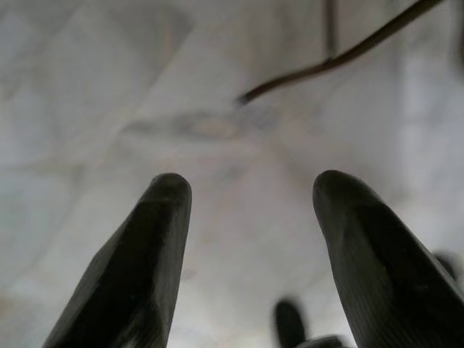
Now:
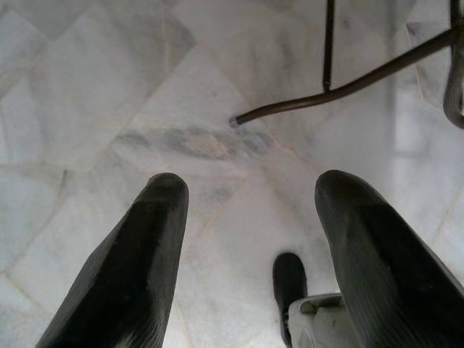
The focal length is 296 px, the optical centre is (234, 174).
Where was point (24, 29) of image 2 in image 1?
[19, 31]
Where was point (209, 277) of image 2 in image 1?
[230, 258]
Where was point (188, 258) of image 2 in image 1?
[206, 241]
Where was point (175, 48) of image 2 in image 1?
[172, 34]
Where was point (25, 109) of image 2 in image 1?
[28, 110]
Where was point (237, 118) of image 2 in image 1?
[242, 97]
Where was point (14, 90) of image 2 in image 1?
[16, 93]
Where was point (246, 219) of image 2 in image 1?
[261, 197]
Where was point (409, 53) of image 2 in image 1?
[418, 3]
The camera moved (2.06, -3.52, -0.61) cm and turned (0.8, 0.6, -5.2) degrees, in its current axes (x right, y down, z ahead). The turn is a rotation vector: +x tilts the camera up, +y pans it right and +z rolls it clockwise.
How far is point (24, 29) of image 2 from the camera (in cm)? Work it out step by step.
Match in image 1: (19, 31)
Lens distortion: small
With the camera's turn undone = (19, 31) rotated by (-0.8, -0.6, 5.2) degrees = (29, 16)
Disparity in y = 16 - 29 = -13 px
Pixels from centre = 16 - 174 = -158 px
Depth = (focal length * move down - pixels from centre * move ahead) / disparity = (296 * (-3.52) - (-158) * (-0.61)) / (-13) = (-1041.92 - 96.38) / (-13) = -1138.3 / (-13) = 87.6 cm
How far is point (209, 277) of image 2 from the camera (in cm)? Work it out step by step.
Match in image 1: (230, 258)
Lens distortion: small
With the camera's turn undone = (230, 258) rotated by (-0.8, -0.6, 5.2) degrees = (219, 262)
Disparity in y = 262 - 277 = -15 px
Pixels from centre = 262 - 174 = 88 px
Depth = (focal length * move down - pixels from centre * move ahead) / disparity = (296 * (-3.52) - 88 * (-0.61)) / (-15) = (-1041.92 - (-53.68)) / (-15) = -988.24 / (-15) = 65.9 cm
